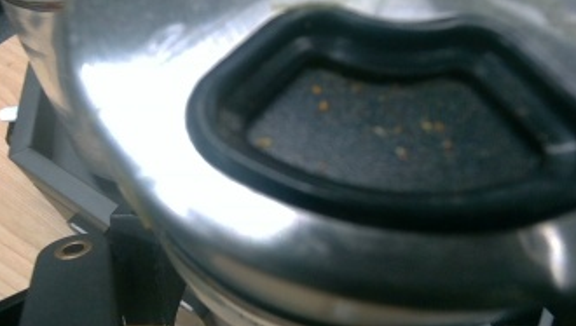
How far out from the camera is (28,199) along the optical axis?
0.980 feet

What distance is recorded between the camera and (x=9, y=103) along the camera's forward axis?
1.161 feet

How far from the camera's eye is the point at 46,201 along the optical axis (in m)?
0.299

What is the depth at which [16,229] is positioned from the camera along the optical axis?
283 millimetres

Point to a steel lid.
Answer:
[334, 154]

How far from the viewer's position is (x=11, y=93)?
0.362m

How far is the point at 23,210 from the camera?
0.293 metres
